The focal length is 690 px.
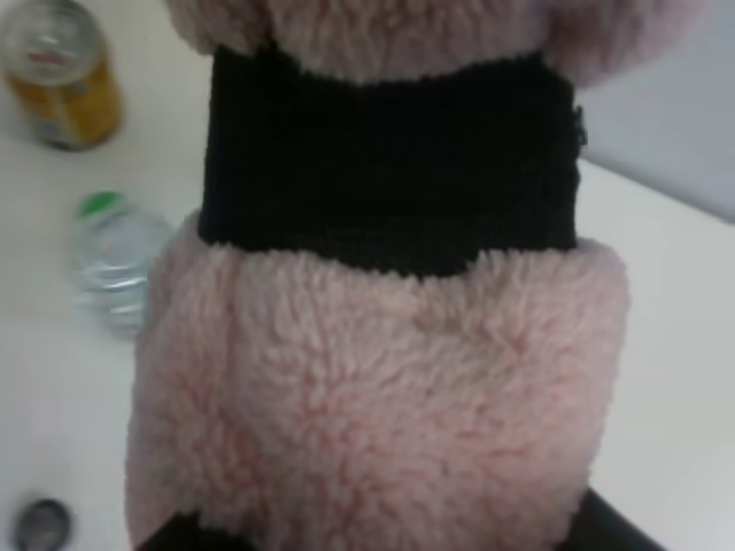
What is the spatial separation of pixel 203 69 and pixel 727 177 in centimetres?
41.5

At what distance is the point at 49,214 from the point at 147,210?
0.205 feet

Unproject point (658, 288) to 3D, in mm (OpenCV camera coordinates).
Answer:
(237, 7, 563)

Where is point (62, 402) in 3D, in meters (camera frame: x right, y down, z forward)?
(-0.191, 0.077, 0.442)

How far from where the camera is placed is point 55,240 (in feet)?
1.531

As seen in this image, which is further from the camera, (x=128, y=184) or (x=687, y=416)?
(x=687, y=416)

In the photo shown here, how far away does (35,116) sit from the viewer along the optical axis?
1.457 ft

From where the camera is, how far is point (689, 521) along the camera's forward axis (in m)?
0.103

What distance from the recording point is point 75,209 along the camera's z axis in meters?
0.475

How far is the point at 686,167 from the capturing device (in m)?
0.559

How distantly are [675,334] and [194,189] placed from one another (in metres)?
0.389

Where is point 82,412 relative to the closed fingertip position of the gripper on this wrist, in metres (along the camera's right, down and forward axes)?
(-0.184, 0.053, 0.323)

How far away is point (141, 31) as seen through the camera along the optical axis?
52.0 centimetres

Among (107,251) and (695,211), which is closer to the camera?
(107,251)

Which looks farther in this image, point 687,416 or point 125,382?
point 687,416

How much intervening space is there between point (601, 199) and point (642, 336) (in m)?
0.116

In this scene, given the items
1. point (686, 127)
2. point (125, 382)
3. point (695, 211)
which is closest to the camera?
point (125, 382)

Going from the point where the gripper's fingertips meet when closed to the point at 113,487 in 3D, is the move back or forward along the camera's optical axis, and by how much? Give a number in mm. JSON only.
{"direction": "back", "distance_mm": 23}

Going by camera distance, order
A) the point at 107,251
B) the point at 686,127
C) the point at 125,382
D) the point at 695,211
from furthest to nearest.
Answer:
1. the point at 695,211
2. the point at 686,127
3. the point at 125,382
4. the point at 107,251

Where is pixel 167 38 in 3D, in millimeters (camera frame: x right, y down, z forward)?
(-148, -181, 523)

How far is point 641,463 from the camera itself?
0.116 meters

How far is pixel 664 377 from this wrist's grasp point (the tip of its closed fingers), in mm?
483

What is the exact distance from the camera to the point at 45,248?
0.464 meters

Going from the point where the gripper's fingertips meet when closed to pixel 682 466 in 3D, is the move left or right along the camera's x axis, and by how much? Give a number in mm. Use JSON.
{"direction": "right", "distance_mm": 43}

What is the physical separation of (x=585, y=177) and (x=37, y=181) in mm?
417

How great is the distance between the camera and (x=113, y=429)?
9.9cm

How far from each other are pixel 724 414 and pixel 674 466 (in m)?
0.504
